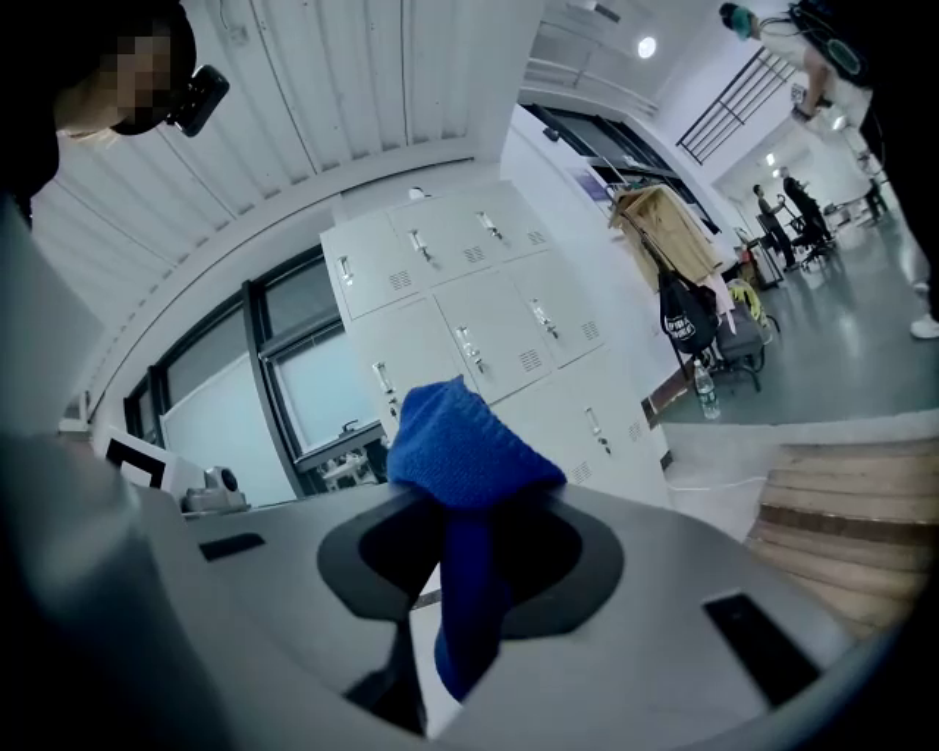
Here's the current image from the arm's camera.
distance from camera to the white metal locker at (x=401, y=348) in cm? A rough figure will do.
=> 70
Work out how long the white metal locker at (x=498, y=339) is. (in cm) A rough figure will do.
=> 44
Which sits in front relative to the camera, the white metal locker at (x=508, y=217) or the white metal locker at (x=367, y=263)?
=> white metal locker at (x=367, y=263)
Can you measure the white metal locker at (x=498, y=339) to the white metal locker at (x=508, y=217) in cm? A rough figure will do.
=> 57
